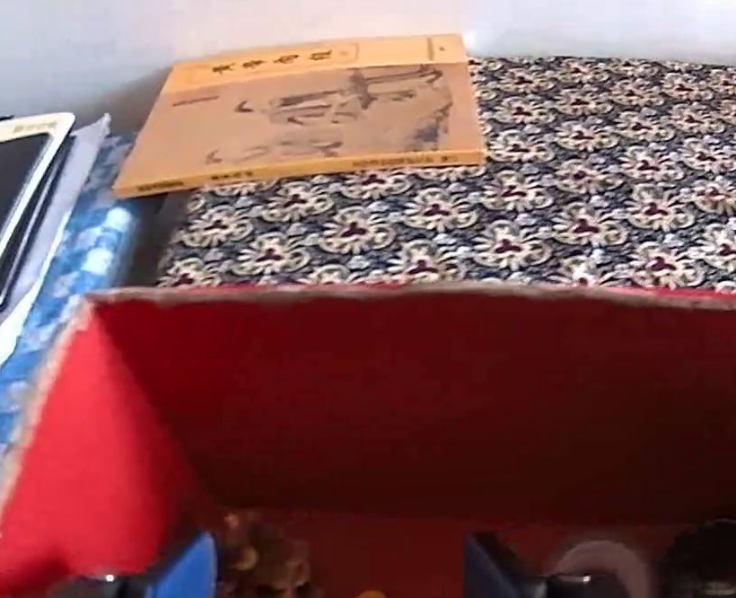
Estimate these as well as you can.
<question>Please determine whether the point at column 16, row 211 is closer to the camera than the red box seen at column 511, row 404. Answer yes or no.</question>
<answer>No</answer>
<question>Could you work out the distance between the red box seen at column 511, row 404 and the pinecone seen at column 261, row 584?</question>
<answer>99 mm</answer>
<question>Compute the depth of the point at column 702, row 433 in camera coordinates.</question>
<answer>191 mm</answer>
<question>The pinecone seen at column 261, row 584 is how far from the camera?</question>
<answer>201 mm</answer>
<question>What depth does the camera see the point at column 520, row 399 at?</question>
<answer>188 mm</answer>
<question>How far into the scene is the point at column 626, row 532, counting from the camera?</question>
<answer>228 mm</answer>
